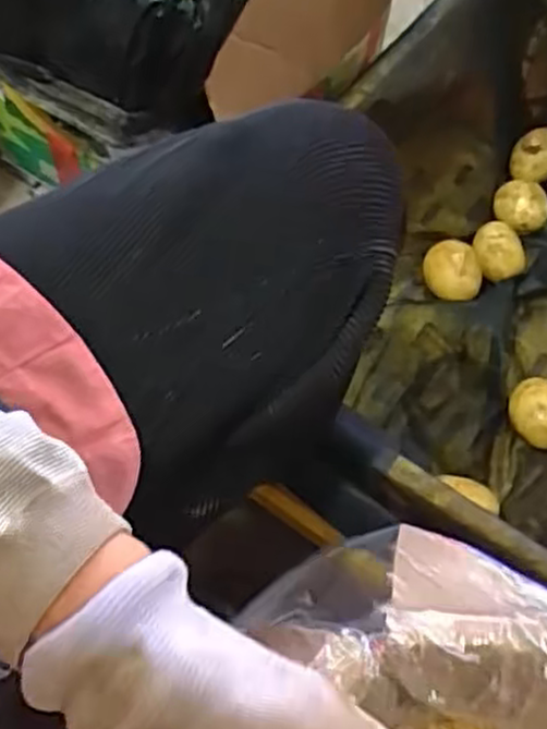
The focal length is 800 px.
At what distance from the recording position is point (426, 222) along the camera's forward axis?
0.92 meters

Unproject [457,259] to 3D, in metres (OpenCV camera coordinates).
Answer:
(0.194, -0.112, 0.858)

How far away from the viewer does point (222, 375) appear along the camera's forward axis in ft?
1.35

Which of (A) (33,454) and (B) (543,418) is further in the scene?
(B) (543,418)

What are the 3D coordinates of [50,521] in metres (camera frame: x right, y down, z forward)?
(-0.078, 0.054, 0.279)

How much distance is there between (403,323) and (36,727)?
504mm

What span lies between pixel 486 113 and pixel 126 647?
858 millimetres

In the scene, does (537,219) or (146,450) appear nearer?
(146,450)

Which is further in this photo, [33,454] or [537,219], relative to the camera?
[537,219]

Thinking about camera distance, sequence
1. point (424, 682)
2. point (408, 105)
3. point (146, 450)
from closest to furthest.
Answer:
point (424, 682) < point (146, 450) < point (408, 105)

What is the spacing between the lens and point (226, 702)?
23.8 cm

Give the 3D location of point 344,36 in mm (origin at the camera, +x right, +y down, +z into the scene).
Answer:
(72, -332, 797)

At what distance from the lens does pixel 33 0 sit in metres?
0.65

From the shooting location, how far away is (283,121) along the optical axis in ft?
1.41

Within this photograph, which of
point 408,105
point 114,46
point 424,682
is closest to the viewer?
point 424,682

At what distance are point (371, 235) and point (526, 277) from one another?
0.50 m

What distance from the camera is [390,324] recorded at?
85.1cm

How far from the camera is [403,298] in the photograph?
87.3cm

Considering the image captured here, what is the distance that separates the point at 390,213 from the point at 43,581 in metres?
0.26

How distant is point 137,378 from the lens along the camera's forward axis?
40.5 cm

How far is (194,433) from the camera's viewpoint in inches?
16.77

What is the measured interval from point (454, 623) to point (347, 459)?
191 mm
